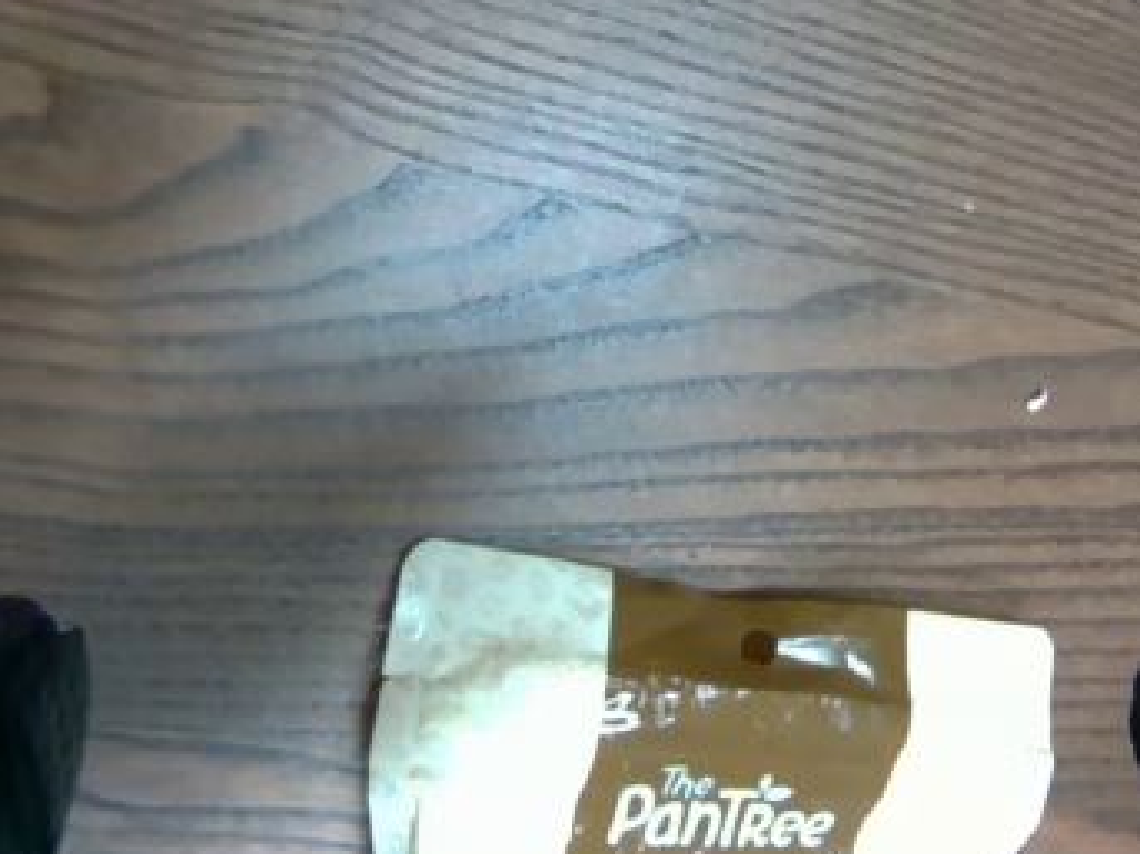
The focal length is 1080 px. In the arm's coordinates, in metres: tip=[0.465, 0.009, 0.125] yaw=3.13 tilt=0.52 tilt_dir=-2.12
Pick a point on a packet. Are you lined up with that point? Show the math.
Packet: at (633, 726)
Going straight down, the gripper lands at: (398, 439)
Offset right in the image ≈ 0.045 m
Offset up in the image ≈ -0.056 m
Image right, in the arm's axes = (cos(yaw), sin(yaw)) = (cos(3.13), sin(3.13)) = (-1.000, 0.012)
Image up, in the arm's axes = (-sin(yaw), cos(yaw)) = (-0.012, -1.000)
Move = offset right × image right + offset up × image up = 0.045 × (-1.000, 0.012) + (-0.056) × (-0.012, -1.000) = (-0.044, 0.057) m
Goal = tip + move = (0.465, 0.009) + (-0.044, 0.057) = (0.421, 0.066) m
Length of the move = √((-0.044)² + 0.057²) = 0.072 m
Lined up (within 0.02 m)? 0.072 ≥ 0.02, so no
